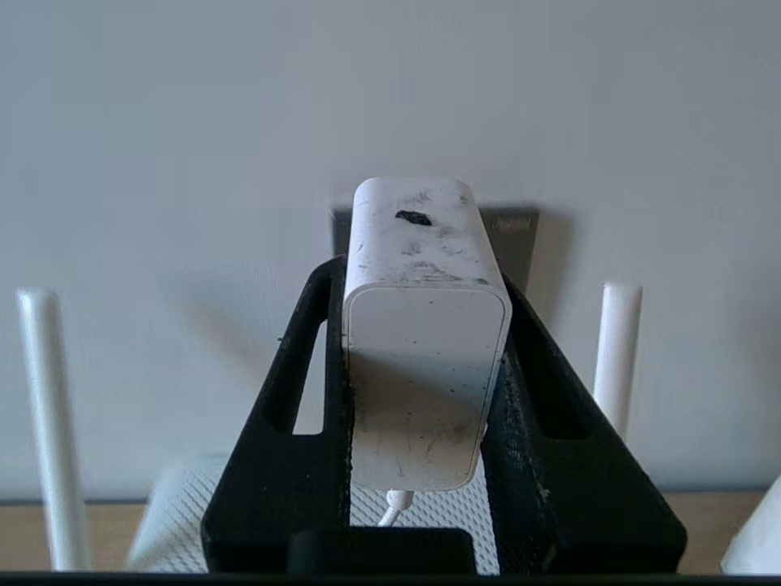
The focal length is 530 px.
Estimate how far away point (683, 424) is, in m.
0.315
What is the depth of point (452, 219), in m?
0.111
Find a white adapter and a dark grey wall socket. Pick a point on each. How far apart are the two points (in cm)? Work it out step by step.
White adapter: pixel (426, 303), depth ≈ 9.2 cm
Dark grey wall socket: pixel (510, 220), depth ≈ 23.5 cm
Gap in the image plane ≈ 6.5 cm
Depth gap = 23.5 - 9.2 = 14.3 cm
Distance = sqrt(gap in the image plane^2 + depth gap^2) = sqrt(6.5^2 + 14.3^2) = 15.7 cm
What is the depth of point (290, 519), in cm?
6.7
